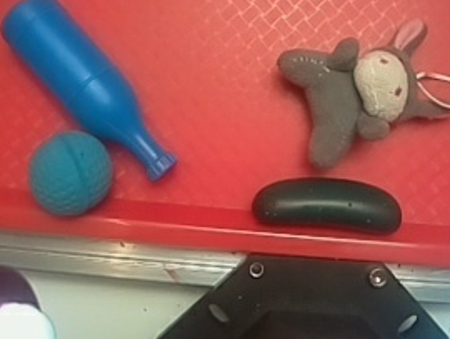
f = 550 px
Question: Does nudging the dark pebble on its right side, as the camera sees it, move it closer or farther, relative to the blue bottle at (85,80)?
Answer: closer

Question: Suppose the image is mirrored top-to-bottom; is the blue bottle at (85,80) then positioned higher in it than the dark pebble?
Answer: no

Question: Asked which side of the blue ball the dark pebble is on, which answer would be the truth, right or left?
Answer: right

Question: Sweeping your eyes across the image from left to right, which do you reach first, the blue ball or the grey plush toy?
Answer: the blue ball

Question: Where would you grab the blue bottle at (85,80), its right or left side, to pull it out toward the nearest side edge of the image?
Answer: left

